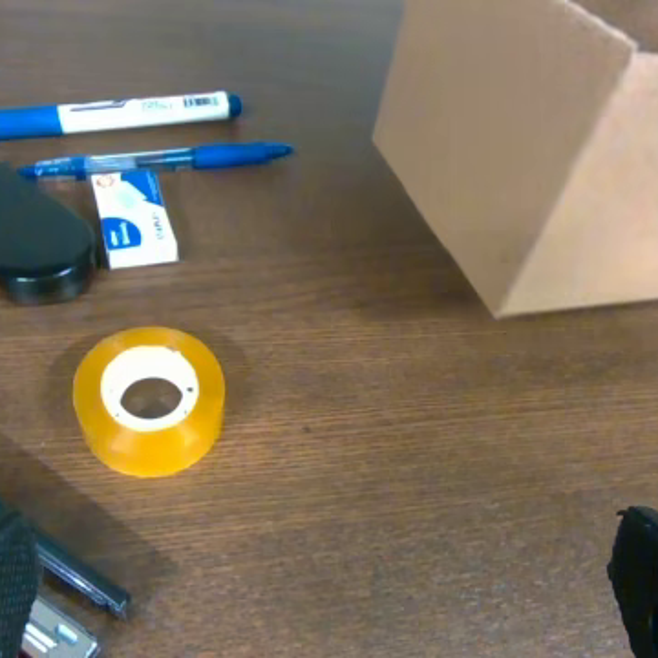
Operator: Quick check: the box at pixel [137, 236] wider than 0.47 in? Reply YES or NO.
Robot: YES
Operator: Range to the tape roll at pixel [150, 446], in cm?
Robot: 20.7 cm from the camera.
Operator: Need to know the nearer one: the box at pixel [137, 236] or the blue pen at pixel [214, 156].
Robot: The box is nearer.
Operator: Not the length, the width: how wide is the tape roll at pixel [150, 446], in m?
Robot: I'd estimate 0.053 m.
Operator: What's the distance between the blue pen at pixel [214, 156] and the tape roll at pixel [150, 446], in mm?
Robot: They're about 175 mm apart.
